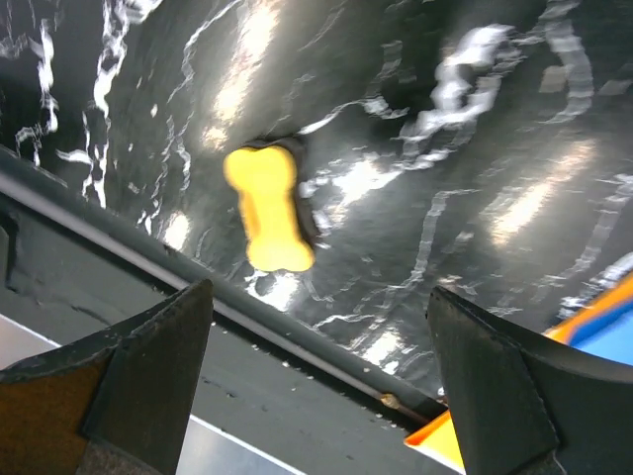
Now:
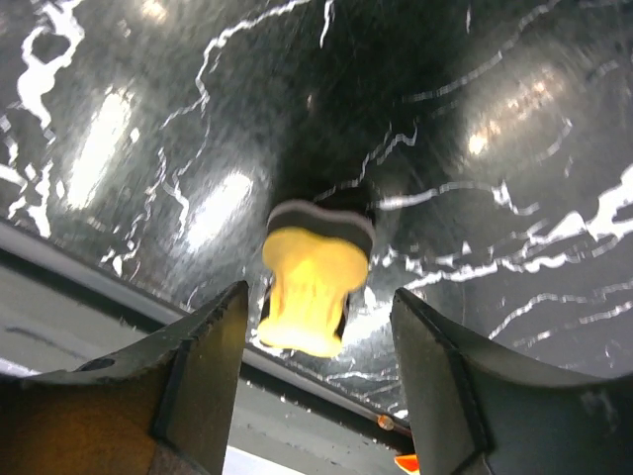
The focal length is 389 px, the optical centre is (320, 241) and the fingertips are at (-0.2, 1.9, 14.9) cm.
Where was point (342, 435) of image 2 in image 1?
[345, 410]
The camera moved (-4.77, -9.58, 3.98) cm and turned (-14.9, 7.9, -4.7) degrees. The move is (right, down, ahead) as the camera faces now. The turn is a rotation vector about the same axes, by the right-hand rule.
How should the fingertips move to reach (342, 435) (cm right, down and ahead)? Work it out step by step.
Match in image 1: (345, 410)
Lens distortion: small
Without the rotation = (345, 410) rotated by (14.9, -7.9, 4.7) degrees = (282, 299)
Parallax in y = 299 - 435 = -136 px
Pixels from centre = 299 - 241 = 58 px
Depth = (focal length * move down - pixels from centre * move ahead) / parallax = (389 * (-9.58) - 58 * 3.98) / (-136) = (-3726.62 - 230.84) / (-136) = -3957.46 / (-136) = 29.1 cm
Right of the camera ~ 1.7 cm
Down from the camera ~ 14.7 cm
Offset = (right, down, depth) - fingertips = (1.7, 14.7, 29.1) - (-0.2, 1.9, 14.9) = (1.9, 12.8, 14.2) cm
Is that point where the fingertips would close? no
